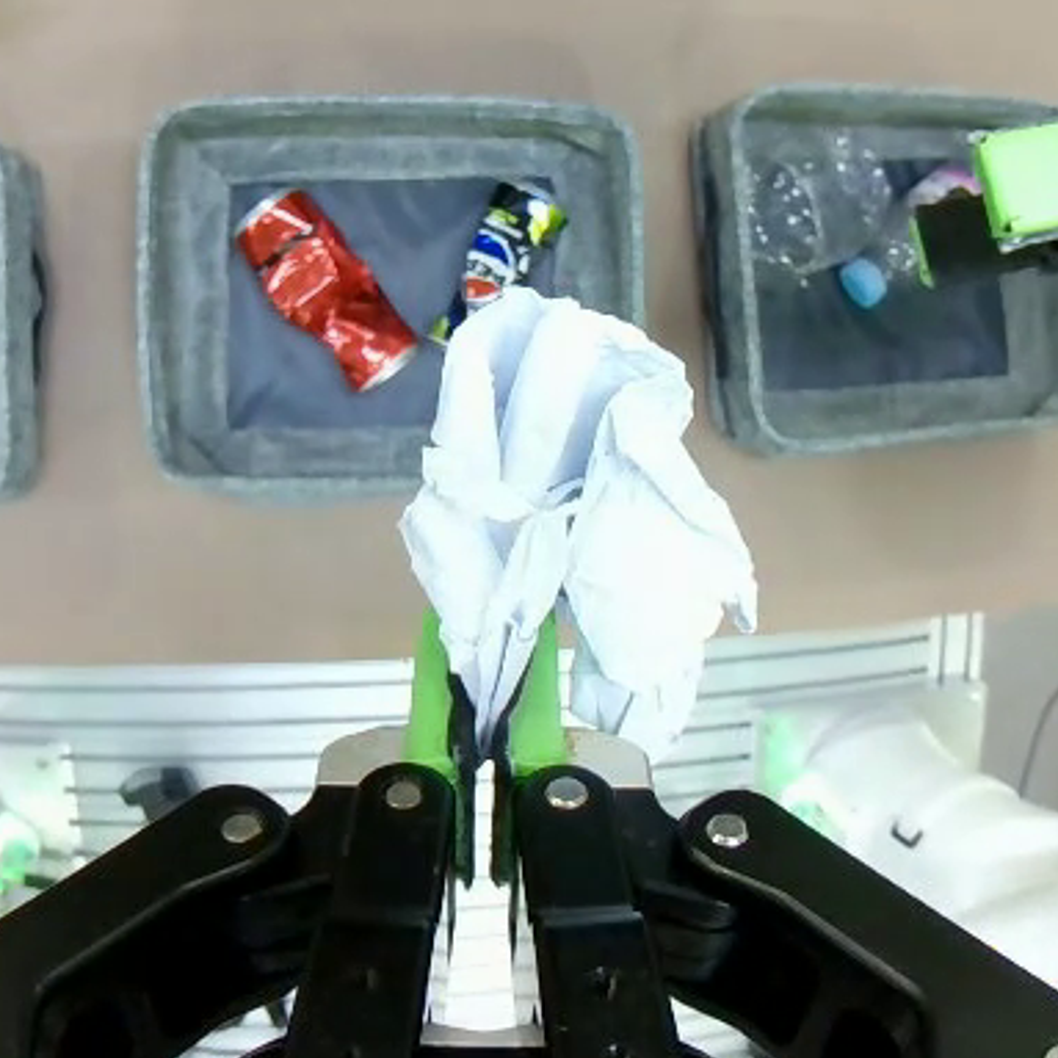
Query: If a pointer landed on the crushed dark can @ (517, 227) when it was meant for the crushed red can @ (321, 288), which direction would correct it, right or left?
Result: left
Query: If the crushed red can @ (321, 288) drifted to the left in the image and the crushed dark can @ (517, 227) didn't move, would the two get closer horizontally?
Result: no
